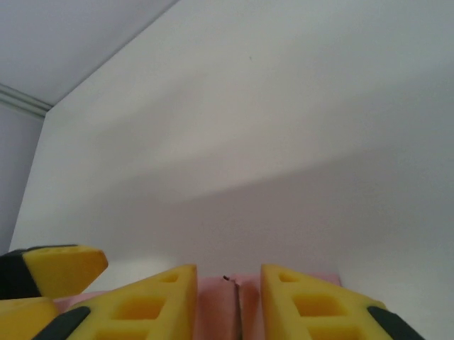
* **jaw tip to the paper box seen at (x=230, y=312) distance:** 2 cm
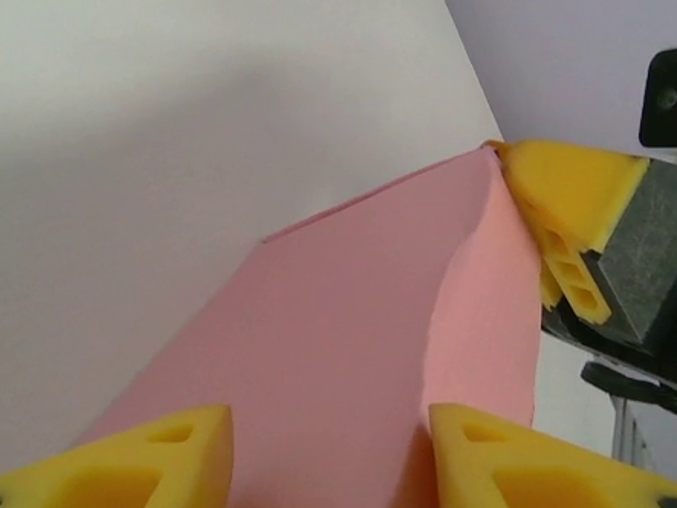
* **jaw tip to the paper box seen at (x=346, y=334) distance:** 4 cm
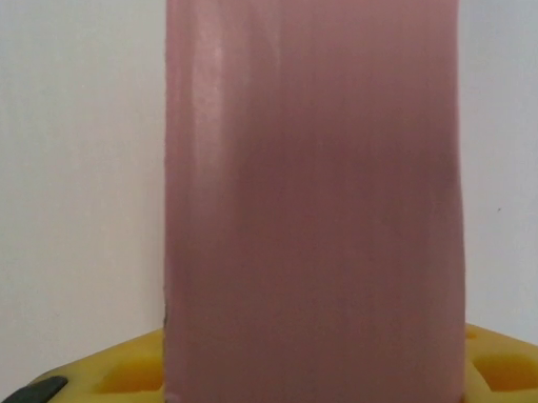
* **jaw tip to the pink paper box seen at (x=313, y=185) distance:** 5 cm
